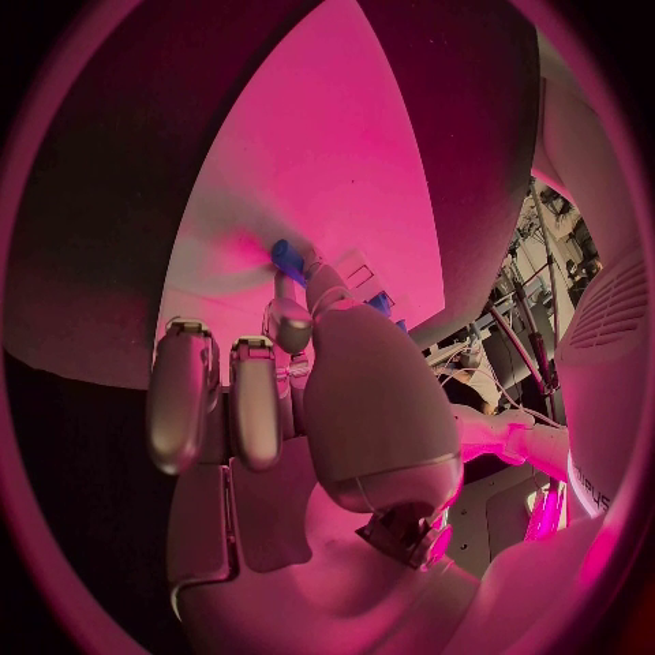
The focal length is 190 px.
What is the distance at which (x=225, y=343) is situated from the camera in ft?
0.619

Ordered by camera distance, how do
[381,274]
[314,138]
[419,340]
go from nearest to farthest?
[314,138]
[381,274]
[419,340]

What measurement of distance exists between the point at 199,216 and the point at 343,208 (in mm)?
85

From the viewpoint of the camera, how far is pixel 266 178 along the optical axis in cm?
7.9

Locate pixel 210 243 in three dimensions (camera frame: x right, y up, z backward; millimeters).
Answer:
(-68, 40, -95)

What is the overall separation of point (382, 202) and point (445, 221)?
8.0cm

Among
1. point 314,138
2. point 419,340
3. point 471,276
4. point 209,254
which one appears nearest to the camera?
point 314,138

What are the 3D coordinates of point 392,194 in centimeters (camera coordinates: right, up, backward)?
(4.6, 7.0, -10.6)

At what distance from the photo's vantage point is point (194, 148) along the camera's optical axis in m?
0.054

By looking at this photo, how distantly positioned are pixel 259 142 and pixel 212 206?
37 mm

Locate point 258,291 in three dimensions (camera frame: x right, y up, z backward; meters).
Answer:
(-0.052, 0.023, -0.144)

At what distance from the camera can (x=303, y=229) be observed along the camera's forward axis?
0.111m

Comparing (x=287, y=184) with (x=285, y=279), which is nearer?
(x=287, y=184)

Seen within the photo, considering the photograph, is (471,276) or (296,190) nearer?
(296,190)

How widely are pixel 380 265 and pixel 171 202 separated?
16.2 cm

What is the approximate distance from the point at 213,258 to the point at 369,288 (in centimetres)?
12.7

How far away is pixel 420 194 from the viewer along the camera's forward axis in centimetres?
10.9

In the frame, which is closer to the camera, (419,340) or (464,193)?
(464,193)

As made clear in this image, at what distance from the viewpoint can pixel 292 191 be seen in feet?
0.292

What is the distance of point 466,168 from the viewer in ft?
0.312

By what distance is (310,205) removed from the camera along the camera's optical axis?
0.099 m

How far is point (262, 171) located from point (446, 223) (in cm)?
16.0

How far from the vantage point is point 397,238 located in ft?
0.457
